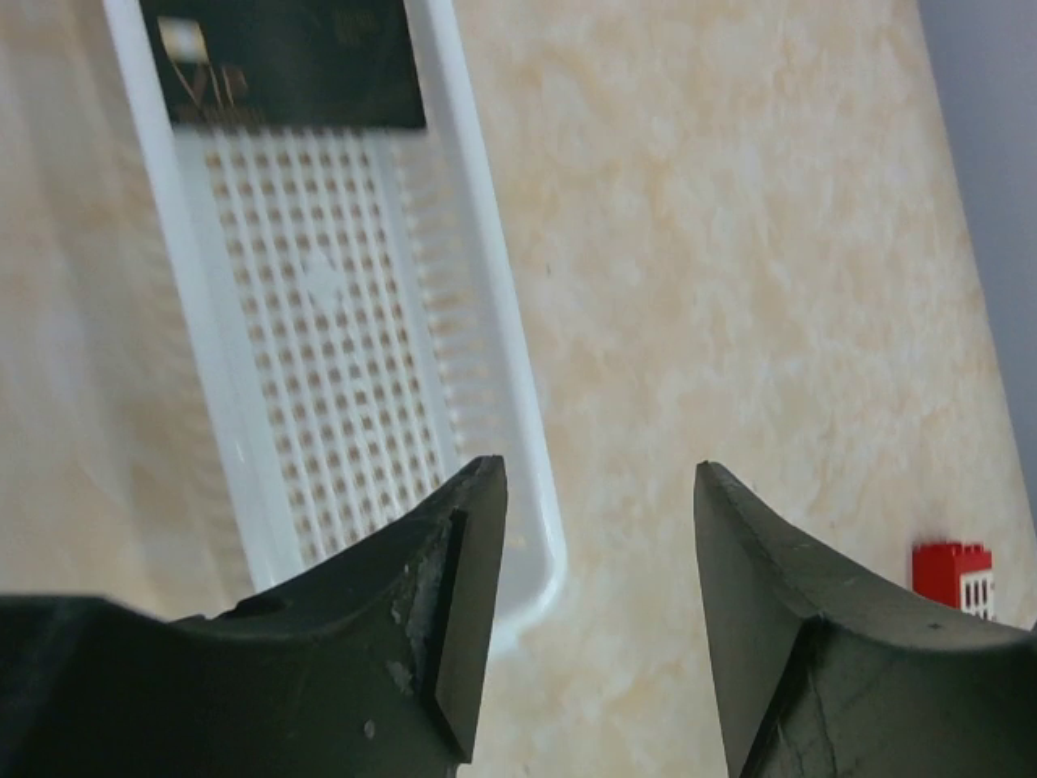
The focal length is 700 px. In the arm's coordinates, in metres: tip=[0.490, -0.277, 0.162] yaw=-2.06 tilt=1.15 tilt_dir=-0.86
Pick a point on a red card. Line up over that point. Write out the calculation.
Red card: at (955, 574)
Going straight down, the gripper lands at: (359, 484)
Gap right in the picture ≈ 0.426 m
Gap up in the picture ≈ -0.058 m
Picture right, in the arm's axes = (cos(yaw), sin(yaw)) = (cos(-2.06), sin(-2.06)) = (-0.470, -0.883)
Picture up, in the arm's axes = (-sin(yaw), cos(yaw)) = (0.883, -0.470)
Move = gap right · picture right + gap up · picture up = 0.426 · (-0.470, -0.883) + (-0.058) · (0.883, -0.470) = (-0.251, -0.349) m
Target = tip + move = (0.490, -0.277) + (-0.251, -0.349) = (0.239, -0.626) m
Distance to move = √((-0.251)² + (-0.349)²) = 0.430 m
Lined up before moving (within 0.02 m)? 0.430 ≥ 0.02, so no
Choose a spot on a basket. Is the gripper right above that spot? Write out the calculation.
Basket: at (537, 488)
Going straight down, the gripper lands at: (359, 484)
Gap right in the picture ≈ 0.053 m
Gap up in the picture ≈ -0.001 m
Picture right, in the arm's axes = (cos(yaw), sin(yaw)) = (cos(-2.06), sin(-2.06)) = (-0.470, -0.883)
Picture up, in the arm's axes = (-sin(yaw), cos(yaw)) = (0.883, -0.470)
Move = gap right · picture right + gap up · picture up = 0.053 · (-0.470, -0.883) + (-0.001) · (0.883, -0.470) = (-0.026, -0.046) m
Target = tip + move = (0.490, -0.277) + (-0.026, -0.046) = (0.464, -0.323) m
Distance to move = √((-0.026)² + (-0.046)²) = 0.053 m
Lined up (within 0.02 m)? 0.053 ≥ 0.02, so no
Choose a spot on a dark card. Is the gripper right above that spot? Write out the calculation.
Dark card: at (285, 67)
Going straight down, the gripper lands at: (359, 484)
Gap right in the picture ≈ -0.041 m
Gap up in the picture ≈ 0.135 m
Picture right, in the arm's axes = (cos(yaw), sin(yaw)) = (cos(-2.06), sin(-2.06)) = (-0.470, -0.883)
Picture up, in the arm's axes = (-sin(yaw), cos(yaw)) = (0.883, -0.470)
Move = gap right · picture right + gap up · picture up = -0.041 · (-0.470, -0.883) + 0.135 · (0.883, -0.470) = (0.138, -0.027) m
Target = tip + move = (0.490, -0.277) + (0.138, -0.027) = (0.628, -0.304) m
Distance to move = √(0.138² + (-0.027)²) = 0.141 m
Lined up (within 0.02 m)? 0.141 ≥ 0.02, so no
